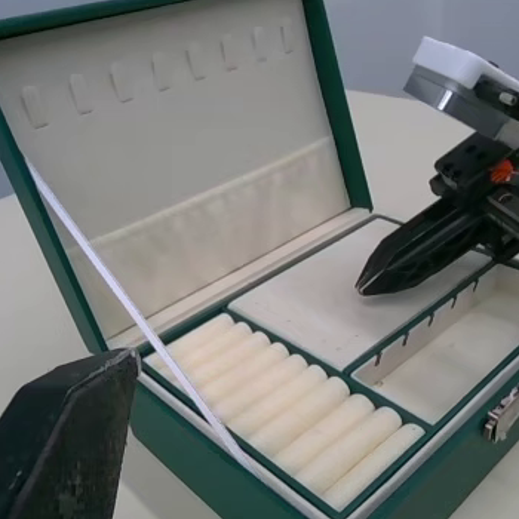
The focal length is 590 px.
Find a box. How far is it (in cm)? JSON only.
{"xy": [180, 117], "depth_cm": 32.5}
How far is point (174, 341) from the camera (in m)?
0.31
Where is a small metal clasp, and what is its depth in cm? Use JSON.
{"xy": [509, 408], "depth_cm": 25.8}
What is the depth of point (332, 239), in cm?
38.2
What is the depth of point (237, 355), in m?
0.30
